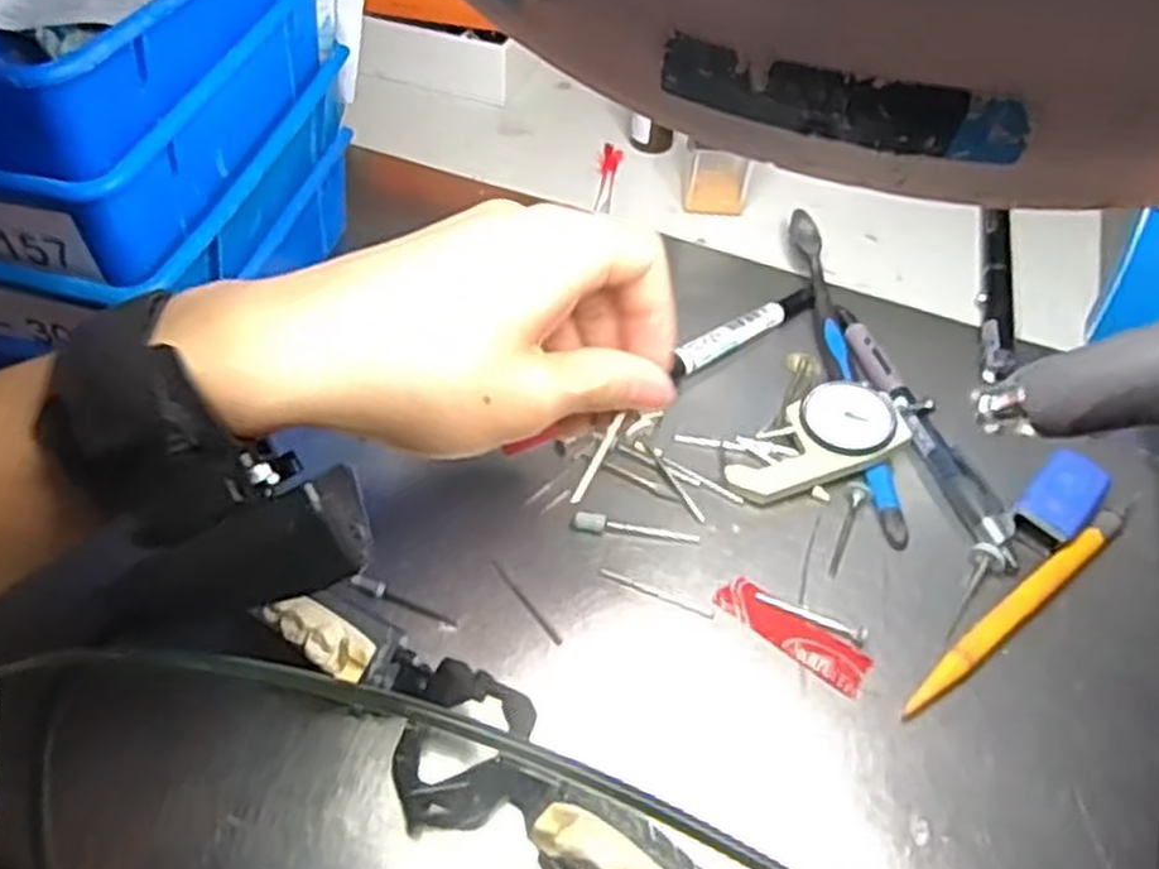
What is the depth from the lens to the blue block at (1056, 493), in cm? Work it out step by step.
Edges: (1090, 458), (1034, 540)
True size parallel to the image plane: about 3.9 cm
Apparent size = sqrt((1090 - 1034)^2 + (540 - 458)^2) = 99 px
Focal length: about 960 px
Distance = focal length * true size / apparent size = 960 * 3.9 / 99 = 37.8 cm
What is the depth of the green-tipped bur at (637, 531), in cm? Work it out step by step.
Edges: (571, 518), (698, 543)
True size parallel to the image plane: about 5.0 cm
Apparent size = sqrt((698 - 571)^2 + (543 - 518)^2) = 129 px
Distance = focal length * true size / apparent size = 960 * 5.0 / 129 = 37.2 cm
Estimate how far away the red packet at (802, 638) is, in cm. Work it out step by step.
Edges: (723, 584), (863, 682)
True size parallel to the image plane: about 6.2 cm
Apparent size = sqrt((863 - 723)^2 + (682 - 584)^2) = 171 px
Distance = focal length * true size / apparent size = 960 * 6.2 / 171 = 34.8 cm
